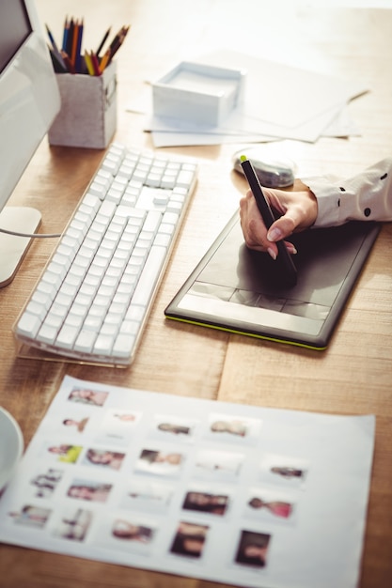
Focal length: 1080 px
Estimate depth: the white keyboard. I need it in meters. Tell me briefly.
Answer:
Along the camera's viewing axis, the white keyboard is 1.53 metres out.
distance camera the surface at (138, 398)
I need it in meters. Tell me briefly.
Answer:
In camera coordinates, the surface at (138, 398) has a depth of 1.35 metres.
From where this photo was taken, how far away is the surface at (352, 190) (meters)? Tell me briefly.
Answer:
Relative to the camera, the surface at (352, 190) sits at a depth of 1.69 metres.
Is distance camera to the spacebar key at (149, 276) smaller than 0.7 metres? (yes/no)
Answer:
no
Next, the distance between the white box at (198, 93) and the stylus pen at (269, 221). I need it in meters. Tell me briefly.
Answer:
distance from the white box at (198, 93) to the stylus pen at (269, 221) is roughly 0.51 metres
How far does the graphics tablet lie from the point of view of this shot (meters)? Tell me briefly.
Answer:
The depth of the graphics tablet is 1.50 metres.
